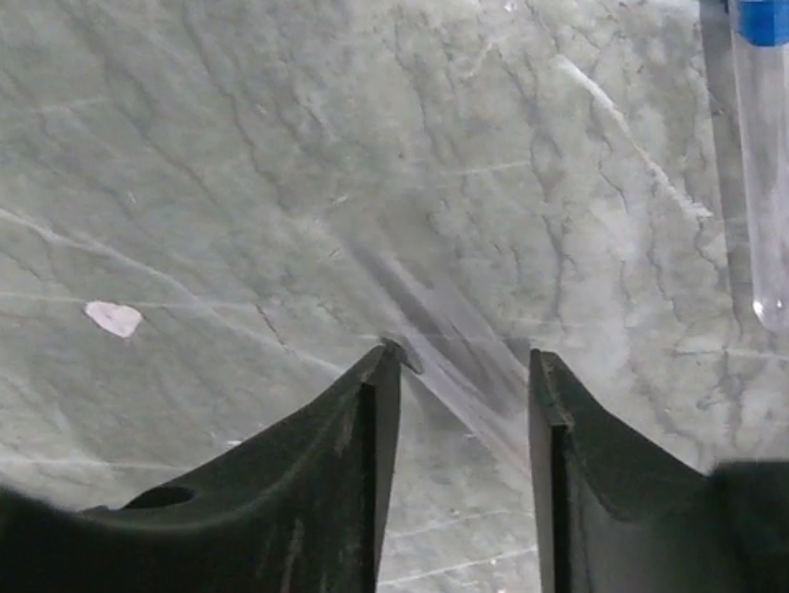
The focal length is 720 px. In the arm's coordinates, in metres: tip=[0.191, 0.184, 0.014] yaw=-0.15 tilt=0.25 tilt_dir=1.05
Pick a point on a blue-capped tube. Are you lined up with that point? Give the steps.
Blue-capped tube: pixel (779, 131)
Going straight down, the gripper lands at: (461, 335)
Error right in the image: about 0.060 m
Error up in the image: about 0.046 m
Image right, in the arm's axes = (cos(yaw), sin(yaw)) = (cos(-0.15), sin(-0.15)) = (0.989, -0.149)
Image up, in the arm's axes = (-sin(yaw), cos(yaw)) = (0.149, 0.989)
Move = error right * image right + error up * image up = 0.060 * (0.989, -0.149) + 0.046 * (0.149, 0.989) = (0.066, 0.037) m
New position = tip + move = (0.191, 0.184) + (0.066, 0.037) = (0.257, 0.221) m
Distance to move = sqrt(0.066^2 + 0.037^2) = 0.076 m
Lined up (within 0.02 m)? 0.076 >= 0.02, so no
